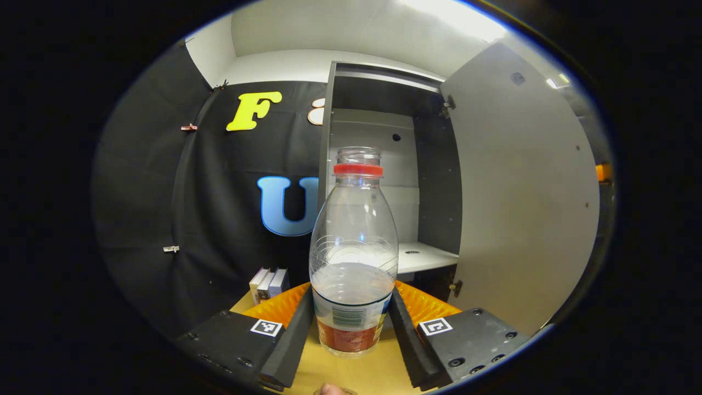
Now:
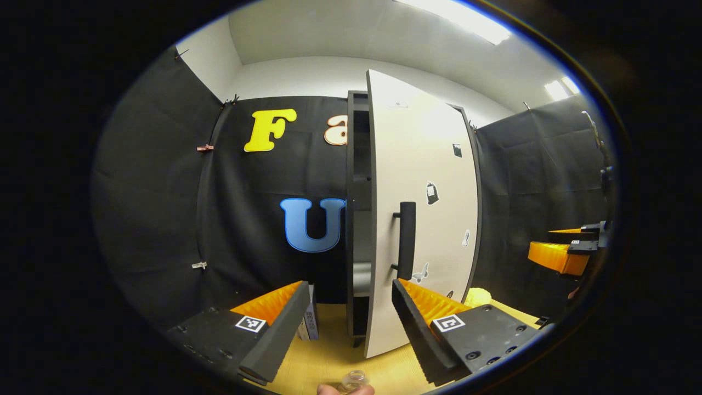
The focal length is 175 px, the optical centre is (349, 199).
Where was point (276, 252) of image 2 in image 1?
[250, 235]
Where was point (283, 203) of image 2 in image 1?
[260, 181]
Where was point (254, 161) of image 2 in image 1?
[235, 139]
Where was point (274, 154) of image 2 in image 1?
[255, 133]
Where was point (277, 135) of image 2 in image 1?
[261, 115]
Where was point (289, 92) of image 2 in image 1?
[277, 78]
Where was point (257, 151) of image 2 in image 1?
[239, 130]
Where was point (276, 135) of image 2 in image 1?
[259, 115]
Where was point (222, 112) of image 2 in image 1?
[210, 95]
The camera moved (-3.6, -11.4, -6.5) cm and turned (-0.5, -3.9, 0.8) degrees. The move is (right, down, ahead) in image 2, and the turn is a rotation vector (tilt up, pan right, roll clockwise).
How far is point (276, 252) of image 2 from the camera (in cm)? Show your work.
In image 1: (250, 235)
Lens distortion: too large to triangulate
Estimated depth ≈ 81.0 cm
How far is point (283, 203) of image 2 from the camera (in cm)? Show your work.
In image 1: (260, 181)
Lens distortion: too large to triangulate
Estimated depth ≈ 83.2 cm
